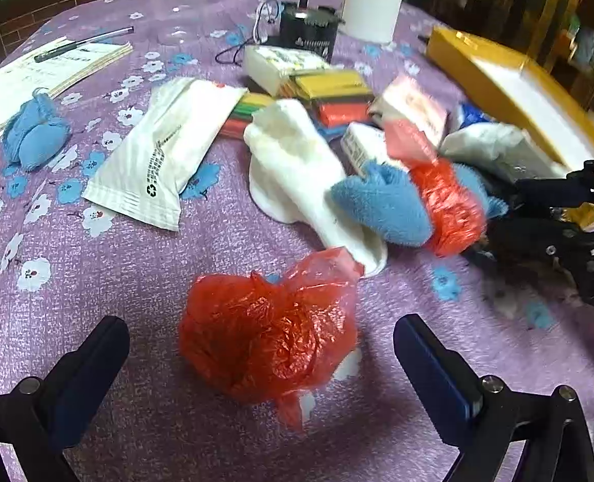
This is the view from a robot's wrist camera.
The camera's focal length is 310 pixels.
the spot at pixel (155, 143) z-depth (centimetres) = 14.0
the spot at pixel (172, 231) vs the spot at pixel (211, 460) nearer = spot at pixel (211, 460)
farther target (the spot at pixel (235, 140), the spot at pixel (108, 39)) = spot at pixel (108, 39)
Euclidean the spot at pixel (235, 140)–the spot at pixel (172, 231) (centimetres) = 8.0
